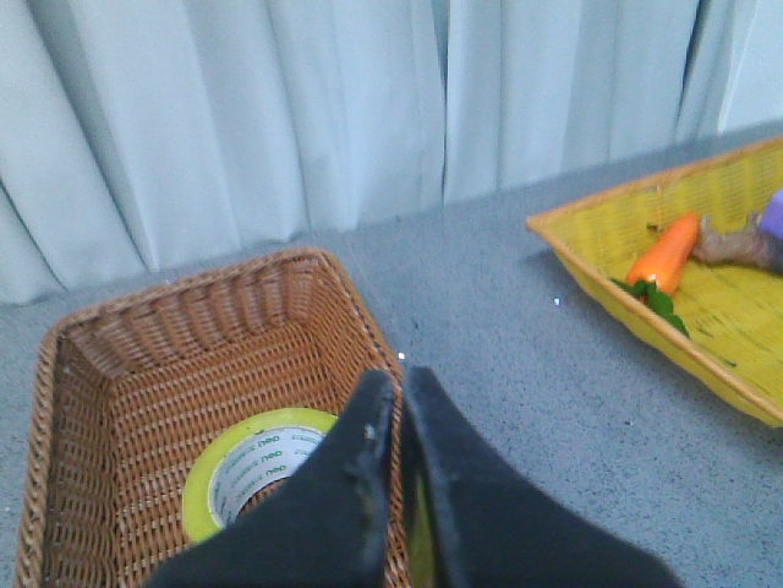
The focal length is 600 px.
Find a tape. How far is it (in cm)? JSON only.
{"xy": [262, 450], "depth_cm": 38.9}
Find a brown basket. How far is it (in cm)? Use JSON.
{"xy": [148, 373], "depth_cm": 51.0}
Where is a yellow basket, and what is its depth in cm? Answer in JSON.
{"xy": [729, 305], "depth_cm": 54.4}
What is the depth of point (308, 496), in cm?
6.5
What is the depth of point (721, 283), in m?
0.57
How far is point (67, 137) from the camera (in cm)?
53.3
